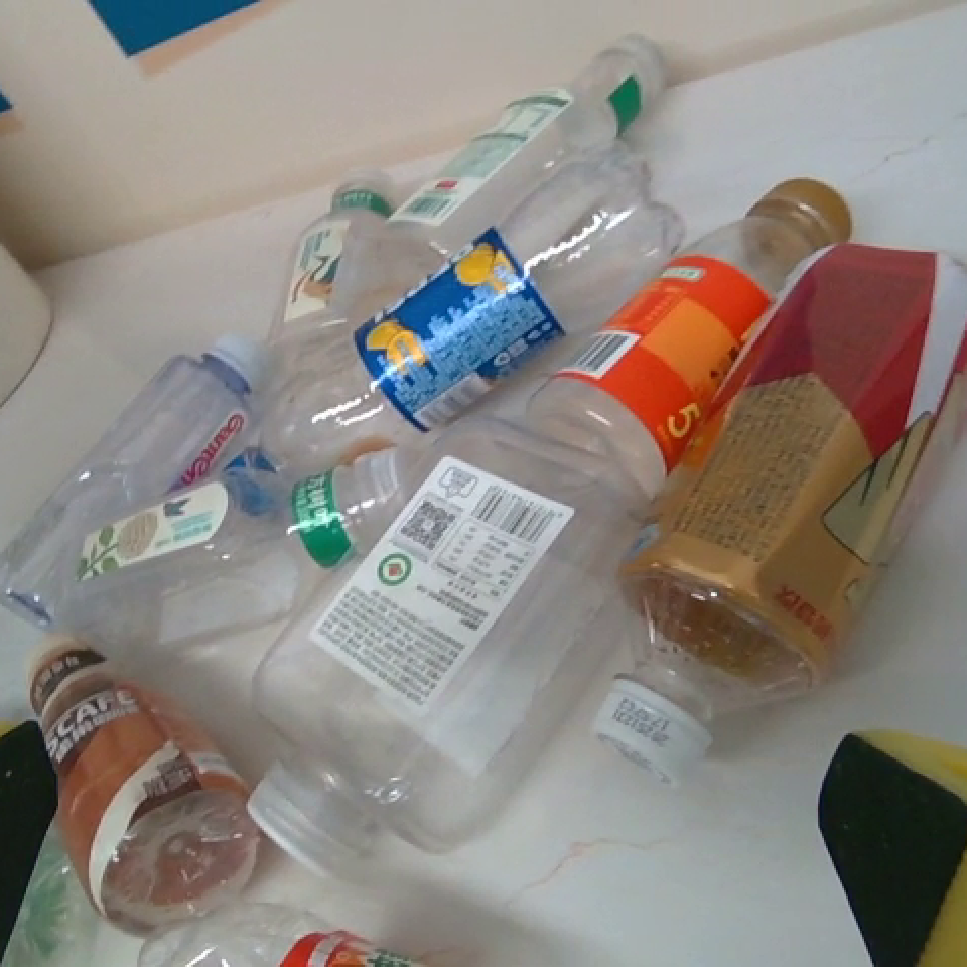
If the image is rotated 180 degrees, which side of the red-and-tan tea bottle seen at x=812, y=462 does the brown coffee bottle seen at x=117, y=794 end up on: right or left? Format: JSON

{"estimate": "right"}

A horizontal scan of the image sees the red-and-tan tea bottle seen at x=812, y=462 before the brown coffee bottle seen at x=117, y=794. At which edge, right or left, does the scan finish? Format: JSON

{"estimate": "left"}

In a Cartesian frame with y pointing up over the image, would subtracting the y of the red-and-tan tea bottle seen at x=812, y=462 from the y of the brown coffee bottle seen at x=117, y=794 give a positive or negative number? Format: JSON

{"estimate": "negative"}

